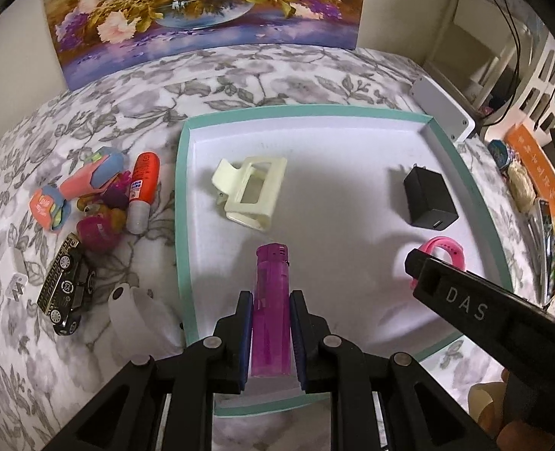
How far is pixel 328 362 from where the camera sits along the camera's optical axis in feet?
0.226

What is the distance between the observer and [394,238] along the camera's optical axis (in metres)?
0.182

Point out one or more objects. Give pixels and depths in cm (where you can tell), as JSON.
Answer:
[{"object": "cream hair clip", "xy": [250, 193], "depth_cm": 16.0}, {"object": "floral-covered counter", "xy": [231, 74], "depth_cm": 27.1}, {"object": "toy car", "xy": [64, 288]}, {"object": "purple lighter", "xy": [271, 299], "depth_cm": 11.7}, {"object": "red tube", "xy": [142, 189], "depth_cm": 16.8}, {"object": "tray", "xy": [184, 220], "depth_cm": 15.2}]

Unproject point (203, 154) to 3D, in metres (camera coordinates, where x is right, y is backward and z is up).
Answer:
(-0.069, -0.204, 0.067)

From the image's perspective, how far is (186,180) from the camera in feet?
0.561

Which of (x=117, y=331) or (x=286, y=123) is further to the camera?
(x=286, y=123)

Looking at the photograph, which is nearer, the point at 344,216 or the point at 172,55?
the point at 344,216

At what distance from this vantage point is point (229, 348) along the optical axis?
7.3 centimetres

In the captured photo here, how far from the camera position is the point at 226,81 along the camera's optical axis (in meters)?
0.262

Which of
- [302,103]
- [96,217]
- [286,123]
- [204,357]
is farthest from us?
[302,103]

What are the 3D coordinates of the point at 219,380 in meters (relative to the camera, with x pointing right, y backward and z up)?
(-0.018, -0.060, -0.049)

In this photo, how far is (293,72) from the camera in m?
0.282

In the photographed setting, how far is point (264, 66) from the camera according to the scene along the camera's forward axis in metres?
0.284

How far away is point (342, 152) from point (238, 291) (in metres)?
0.161

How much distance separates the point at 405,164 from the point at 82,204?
0.324 meters

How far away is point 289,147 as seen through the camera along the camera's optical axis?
21.3cm

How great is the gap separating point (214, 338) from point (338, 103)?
0.284 metres

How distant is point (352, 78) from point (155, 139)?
276 mm
